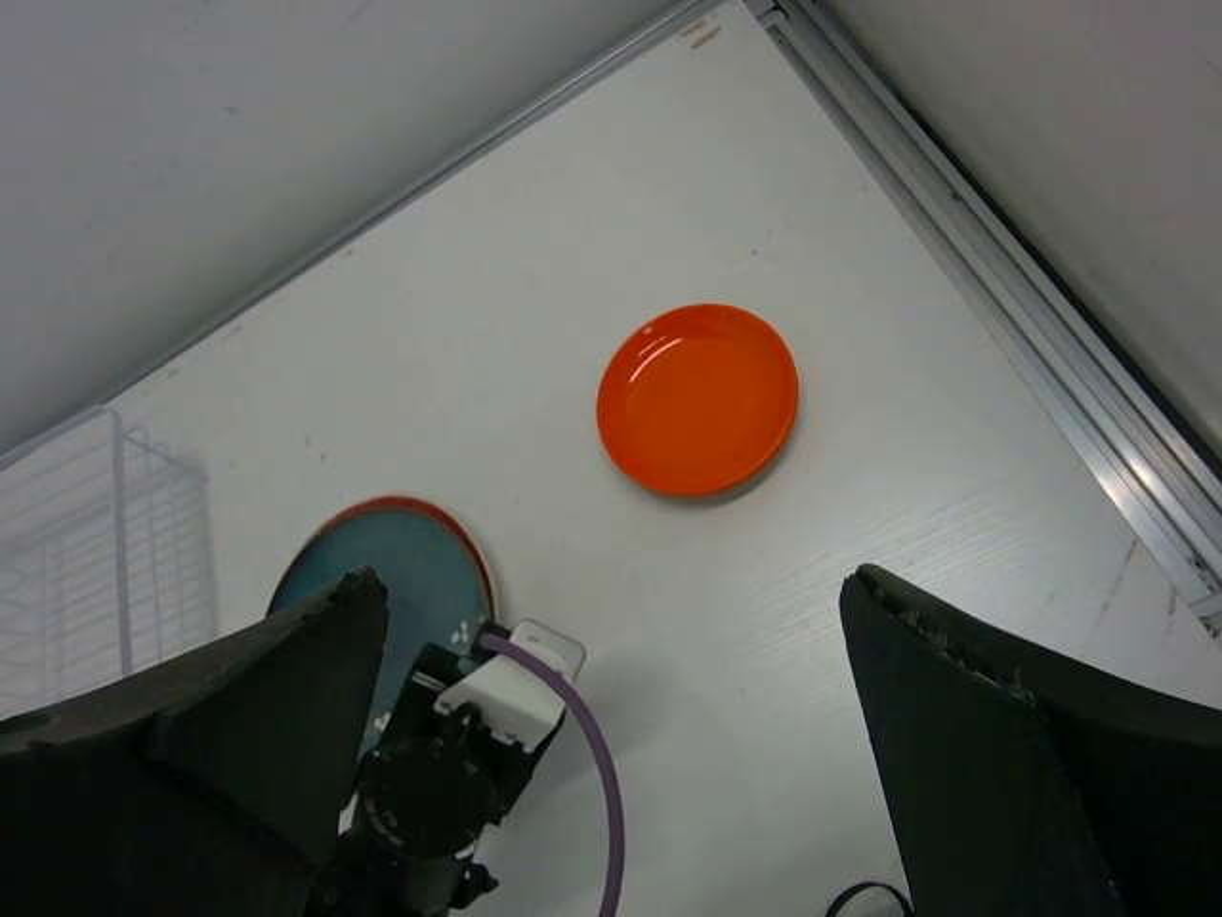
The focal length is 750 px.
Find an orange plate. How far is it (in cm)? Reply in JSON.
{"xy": [697, 392], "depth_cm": 56.4}
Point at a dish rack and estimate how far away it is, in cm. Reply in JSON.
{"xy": [104, 520], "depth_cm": 75.6}
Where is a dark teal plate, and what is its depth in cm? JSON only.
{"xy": [430, 568], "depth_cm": 59.2}
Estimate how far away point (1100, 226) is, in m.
0.471
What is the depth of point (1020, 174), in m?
0.527
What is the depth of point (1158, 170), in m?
0.402
